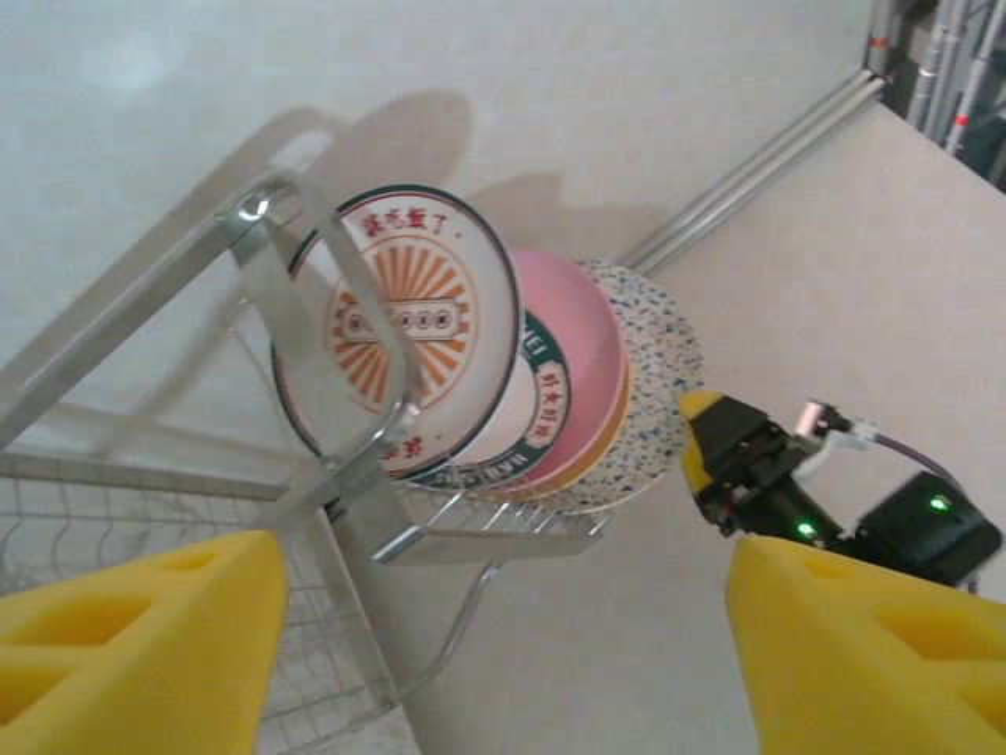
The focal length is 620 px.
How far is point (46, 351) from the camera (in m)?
0.51
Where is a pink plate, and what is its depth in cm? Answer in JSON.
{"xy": [563, 298], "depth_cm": 49.0}
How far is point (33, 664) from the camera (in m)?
0.06
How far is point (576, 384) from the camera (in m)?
0.47
